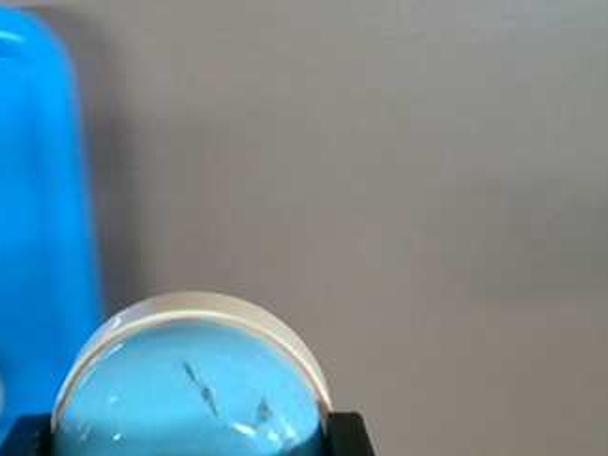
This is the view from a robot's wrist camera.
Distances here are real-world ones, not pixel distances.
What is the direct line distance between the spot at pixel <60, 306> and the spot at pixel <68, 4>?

around 0.152 m

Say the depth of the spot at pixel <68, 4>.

around 0.335 m

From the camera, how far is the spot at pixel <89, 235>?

around 0.363 m

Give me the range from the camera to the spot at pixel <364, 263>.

around 0.374 m

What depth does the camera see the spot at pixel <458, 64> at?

around 0.352 m

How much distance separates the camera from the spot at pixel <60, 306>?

around 0.367 m

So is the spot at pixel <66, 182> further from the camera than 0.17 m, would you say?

yes

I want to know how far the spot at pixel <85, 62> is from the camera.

around 0.342 m

